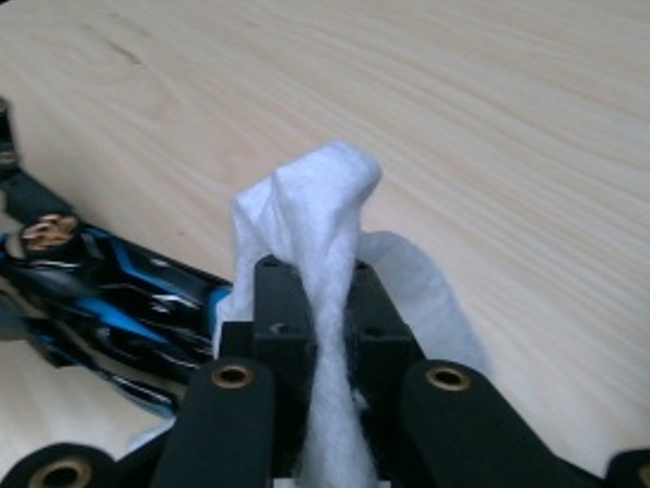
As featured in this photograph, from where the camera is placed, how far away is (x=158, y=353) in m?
0.138

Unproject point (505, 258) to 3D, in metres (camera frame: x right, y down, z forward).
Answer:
(0.073, 0.006, 0.222)

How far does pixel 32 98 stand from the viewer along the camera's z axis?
32.9cm

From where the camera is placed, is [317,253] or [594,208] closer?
[317,253]

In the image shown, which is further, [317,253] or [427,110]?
[427,110]

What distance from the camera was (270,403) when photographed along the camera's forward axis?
0.062 meters

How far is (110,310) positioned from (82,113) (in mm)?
219

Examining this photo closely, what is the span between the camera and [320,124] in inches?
11.29

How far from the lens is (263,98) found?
30.6 cm

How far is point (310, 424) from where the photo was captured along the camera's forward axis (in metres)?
0.077

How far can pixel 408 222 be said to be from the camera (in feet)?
0.780

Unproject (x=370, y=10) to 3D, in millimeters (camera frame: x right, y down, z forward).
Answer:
(29, -159, 362)

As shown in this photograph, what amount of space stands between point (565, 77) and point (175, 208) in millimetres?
219

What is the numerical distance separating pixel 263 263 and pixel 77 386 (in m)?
0.140

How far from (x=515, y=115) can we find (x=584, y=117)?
0.031 metres

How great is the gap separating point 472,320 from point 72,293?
144mm

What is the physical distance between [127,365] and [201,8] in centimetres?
32.5

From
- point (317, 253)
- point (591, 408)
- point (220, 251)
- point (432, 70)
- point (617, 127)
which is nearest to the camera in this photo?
point (317, 253)

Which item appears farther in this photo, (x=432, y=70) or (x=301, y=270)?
(x=432, y=70)

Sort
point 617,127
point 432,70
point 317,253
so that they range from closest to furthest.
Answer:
point 317,253 → point 617,127 → point 432,70

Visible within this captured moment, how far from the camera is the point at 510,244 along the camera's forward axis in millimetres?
227

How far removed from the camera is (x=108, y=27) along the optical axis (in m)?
0.383

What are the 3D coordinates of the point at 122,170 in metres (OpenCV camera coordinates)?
(-0.112, -0.041, 0.275)
